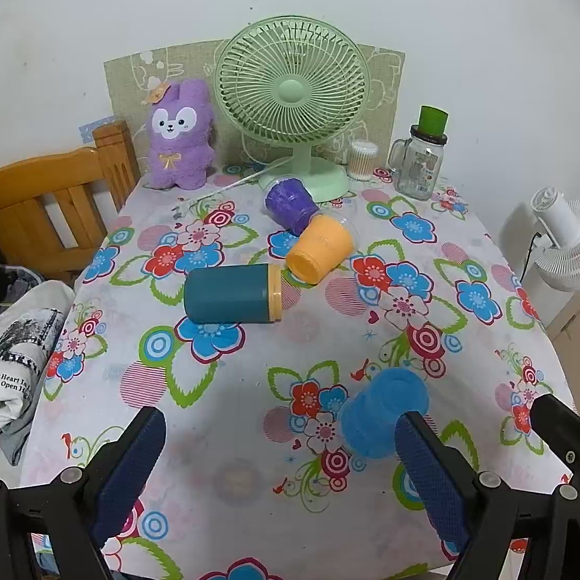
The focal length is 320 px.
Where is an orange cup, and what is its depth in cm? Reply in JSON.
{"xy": [327, 241], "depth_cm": 38.3}
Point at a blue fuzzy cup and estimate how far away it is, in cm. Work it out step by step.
Position in the image: (218, 295)
Edge pixels: (183, 294), (281, 293)
Size in pixels = sqrt((281 - 183)^2 + (294 - 293)^2) = 98 px
Real size ≈ 10.9 cm
Depth = focal length * real size / size in pixels = 320 * 10.9 / 98 = 35.6 cm
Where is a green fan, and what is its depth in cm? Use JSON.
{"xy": [290, 78], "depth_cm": 32.7}
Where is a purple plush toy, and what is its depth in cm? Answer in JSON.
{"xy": [178, 122], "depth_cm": 48.1}
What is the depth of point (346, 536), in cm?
23.4
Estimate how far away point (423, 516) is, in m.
0.24
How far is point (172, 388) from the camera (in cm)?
32.5
